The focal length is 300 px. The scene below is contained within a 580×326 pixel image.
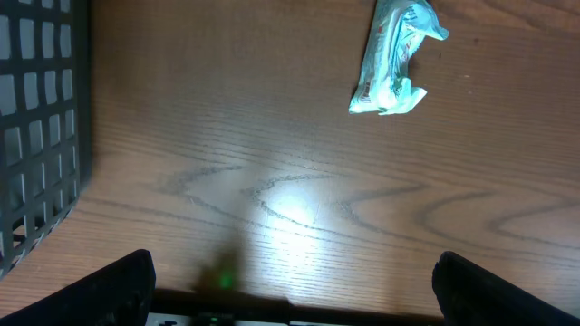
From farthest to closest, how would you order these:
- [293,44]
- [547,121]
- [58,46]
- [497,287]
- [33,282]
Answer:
[33,282] → [547,121] → [293,44] → [58,46] → [497,287]

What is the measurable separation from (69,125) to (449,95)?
379 millimetres

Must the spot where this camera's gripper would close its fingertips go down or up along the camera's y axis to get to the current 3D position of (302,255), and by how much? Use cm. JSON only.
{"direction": "down", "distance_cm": 8.6}

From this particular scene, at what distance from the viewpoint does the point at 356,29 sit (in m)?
0.292

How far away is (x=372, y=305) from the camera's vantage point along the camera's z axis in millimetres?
412

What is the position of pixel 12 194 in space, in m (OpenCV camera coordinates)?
(-0.206, 0.022, 0.214)

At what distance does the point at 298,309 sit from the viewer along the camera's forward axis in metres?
0.413

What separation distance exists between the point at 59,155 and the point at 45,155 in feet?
0.063

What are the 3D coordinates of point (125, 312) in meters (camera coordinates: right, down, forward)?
(-0.048, 0.043, 0.084)

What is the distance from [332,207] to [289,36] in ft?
0.652

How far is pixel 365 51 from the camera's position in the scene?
298mm

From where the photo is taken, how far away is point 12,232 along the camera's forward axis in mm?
223

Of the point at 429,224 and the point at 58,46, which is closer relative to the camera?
the point at 58,46

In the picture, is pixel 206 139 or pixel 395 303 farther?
pixel 395 303

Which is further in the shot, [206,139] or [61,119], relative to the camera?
[206,139]

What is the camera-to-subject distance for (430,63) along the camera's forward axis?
0.995ft

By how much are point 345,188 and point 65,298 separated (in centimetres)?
30.7

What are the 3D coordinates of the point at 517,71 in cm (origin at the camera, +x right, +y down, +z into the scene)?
(23.7, -9.7, 30.6)

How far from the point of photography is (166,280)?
393mm

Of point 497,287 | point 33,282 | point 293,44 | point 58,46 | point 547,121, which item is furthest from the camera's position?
point 33,282

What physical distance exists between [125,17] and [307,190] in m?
0.261

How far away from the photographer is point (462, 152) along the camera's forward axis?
0.336 m

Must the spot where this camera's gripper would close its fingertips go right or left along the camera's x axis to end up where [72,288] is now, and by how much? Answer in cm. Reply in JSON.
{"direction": "left", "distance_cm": 5.0}

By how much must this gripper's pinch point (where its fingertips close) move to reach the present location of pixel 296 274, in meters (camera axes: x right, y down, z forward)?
(0.006, 0.115, 0.297)

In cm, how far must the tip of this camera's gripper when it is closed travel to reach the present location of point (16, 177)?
23.6

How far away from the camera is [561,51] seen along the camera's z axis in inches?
11.81

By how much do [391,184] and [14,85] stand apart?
0.350 m
